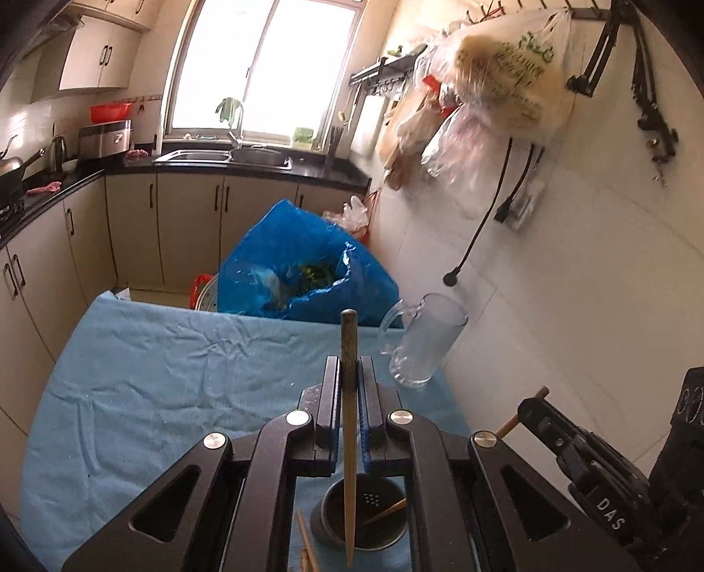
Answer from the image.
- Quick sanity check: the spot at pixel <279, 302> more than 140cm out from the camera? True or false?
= False
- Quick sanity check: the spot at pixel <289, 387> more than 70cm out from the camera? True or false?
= False
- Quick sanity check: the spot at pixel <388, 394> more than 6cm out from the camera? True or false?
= True
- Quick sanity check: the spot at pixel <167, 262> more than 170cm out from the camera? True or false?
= False
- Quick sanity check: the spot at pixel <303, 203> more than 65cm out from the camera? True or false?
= True
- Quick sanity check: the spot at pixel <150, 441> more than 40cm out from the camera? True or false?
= False
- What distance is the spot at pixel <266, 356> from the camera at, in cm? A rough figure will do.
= 41
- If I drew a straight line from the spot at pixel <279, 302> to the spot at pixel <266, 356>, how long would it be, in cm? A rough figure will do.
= 29
